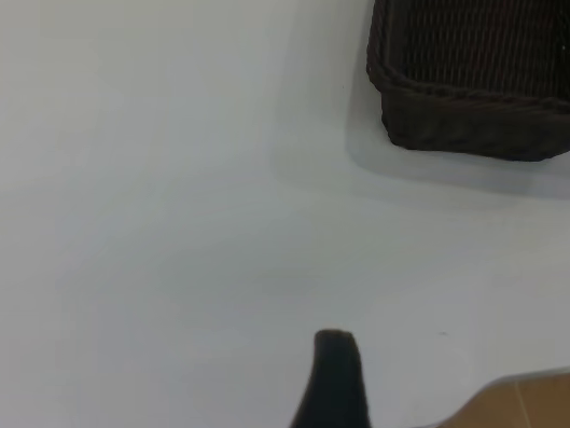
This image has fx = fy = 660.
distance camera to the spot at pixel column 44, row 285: 504 mm.
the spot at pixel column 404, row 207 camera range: 523 mm.
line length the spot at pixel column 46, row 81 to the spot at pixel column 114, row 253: 186 mm.
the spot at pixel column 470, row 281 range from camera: 493 mm.
